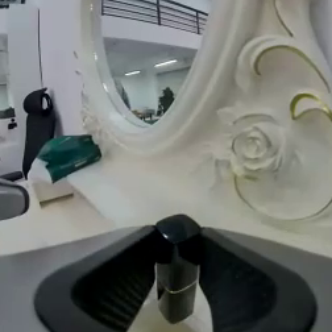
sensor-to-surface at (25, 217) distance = 44.1 centimeters.
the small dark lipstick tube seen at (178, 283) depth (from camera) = 11.2 centimeters.
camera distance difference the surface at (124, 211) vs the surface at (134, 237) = 19.5 centimeters.
